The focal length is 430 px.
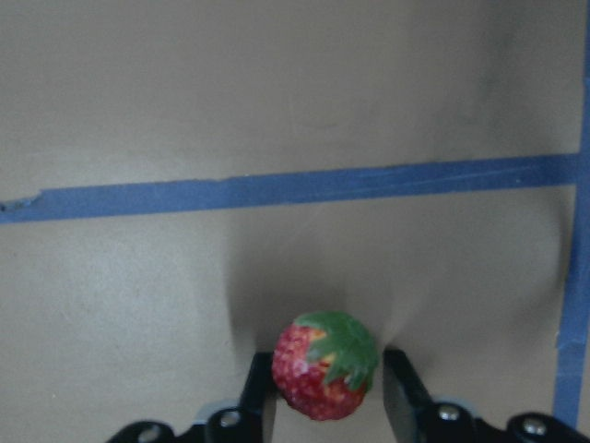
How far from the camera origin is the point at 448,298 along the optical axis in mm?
145

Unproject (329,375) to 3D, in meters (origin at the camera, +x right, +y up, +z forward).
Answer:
(0.010, -0.044, 0.124)

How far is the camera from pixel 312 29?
0.125 metres

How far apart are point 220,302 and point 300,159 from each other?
0.055 meters

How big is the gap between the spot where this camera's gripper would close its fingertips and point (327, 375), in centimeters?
3.9

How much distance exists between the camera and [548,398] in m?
0.155

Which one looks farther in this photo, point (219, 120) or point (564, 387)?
point (564, 387)

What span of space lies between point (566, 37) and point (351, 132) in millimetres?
70

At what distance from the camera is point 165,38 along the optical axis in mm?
125

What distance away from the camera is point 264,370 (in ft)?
0.464

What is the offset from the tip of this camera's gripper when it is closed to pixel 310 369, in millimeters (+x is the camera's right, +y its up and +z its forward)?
(-8, 15, -36)

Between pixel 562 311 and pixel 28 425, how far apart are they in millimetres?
194

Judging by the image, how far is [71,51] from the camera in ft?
0.411

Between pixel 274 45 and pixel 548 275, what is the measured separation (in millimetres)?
117

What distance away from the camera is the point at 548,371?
0.152m

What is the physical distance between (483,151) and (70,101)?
12.8 centimetres

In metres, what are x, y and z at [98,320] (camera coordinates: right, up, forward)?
(-0.067, -0.033, 0.145)

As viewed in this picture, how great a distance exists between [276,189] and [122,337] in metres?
0.074

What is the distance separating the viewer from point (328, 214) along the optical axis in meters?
0.138

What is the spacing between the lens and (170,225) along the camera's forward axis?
5.43 inches

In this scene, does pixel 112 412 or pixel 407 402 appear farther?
pixel 112 412

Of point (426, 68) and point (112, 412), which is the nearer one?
point (426, 68)

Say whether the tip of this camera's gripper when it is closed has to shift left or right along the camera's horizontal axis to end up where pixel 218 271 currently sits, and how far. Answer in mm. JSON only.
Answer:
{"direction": "left", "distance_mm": 38}

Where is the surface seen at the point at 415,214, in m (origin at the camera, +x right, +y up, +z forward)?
(0.039, 0.003, 0.138)
